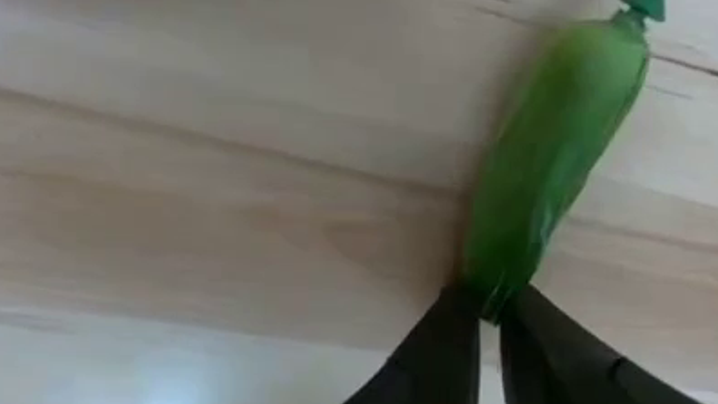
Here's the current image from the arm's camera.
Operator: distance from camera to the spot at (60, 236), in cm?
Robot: About 9.6 cm from the camera.
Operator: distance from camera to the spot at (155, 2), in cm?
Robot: About 8.3 cm from the camera.
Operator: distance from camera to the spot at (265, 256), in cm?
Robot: About 10.0 cm from the camera.
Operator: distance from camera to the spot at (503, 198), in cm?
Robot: About 9.2 cm from the camera.
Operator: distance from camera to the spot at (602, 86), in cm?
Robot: About 8.3 cm from the camera.
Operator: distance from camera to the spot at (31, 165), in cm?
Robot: About 9.1 cm from the camera.
